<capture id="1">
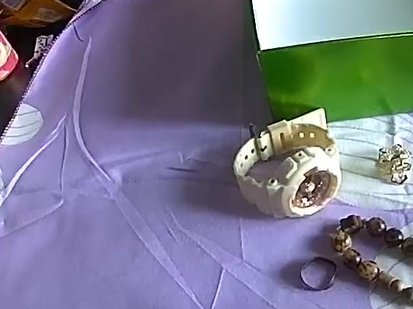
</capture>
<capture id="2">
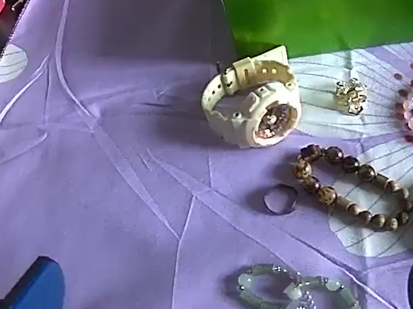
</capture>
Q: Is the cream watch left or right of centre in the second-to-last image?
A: right
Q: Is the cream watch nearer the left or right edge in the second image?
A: right
